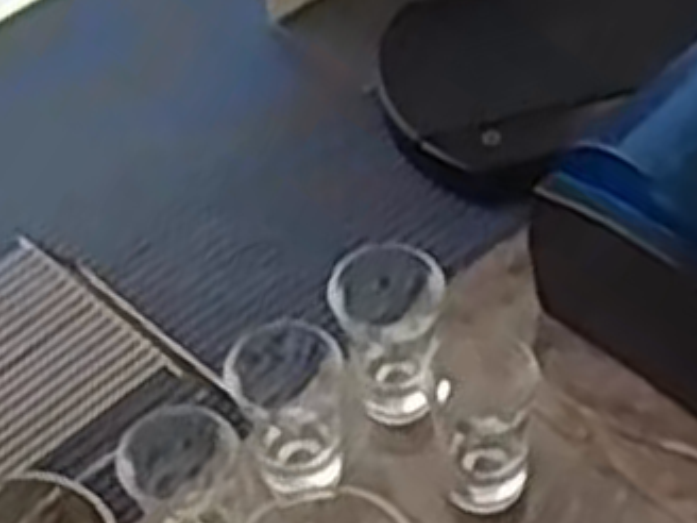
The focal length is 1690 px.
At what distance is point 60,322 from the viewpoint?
0.691 metres

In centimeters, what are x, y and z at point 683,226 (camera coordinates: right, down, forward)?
(13.0, -1.4, 65.2)

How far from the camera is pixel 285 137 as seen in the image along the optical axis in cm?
84.3

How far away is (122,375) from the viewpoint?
672 mm

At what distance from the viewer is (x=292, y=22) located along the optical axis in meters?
0.870

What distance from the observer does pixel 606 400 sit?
70.1 centimetres

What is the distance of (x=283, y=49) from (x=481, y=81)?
127 mm

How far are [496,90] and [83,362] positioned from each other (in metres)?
0.234

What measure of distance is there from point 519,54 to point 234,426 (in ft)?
0.838

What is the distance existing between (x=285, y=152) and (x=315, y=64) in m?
0.055

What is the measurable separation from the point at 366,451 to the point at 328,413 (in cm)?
3.4

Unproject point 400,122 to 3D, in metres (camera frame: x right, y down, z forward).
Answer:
(0.024, -0.065, 0.790)

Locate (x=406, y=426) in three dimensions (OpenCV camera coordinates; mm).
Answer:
(24, 68, 697)

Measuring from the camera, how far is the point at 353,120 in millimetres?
849

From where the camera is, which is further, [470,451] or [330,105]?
[330,105]

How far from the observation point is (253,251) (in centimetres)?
81.3

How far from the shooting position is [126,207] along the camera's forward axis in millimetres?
823

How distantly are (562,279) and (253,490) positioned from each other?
158 mm

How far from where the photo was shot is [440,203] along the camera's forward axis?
30.83 inches
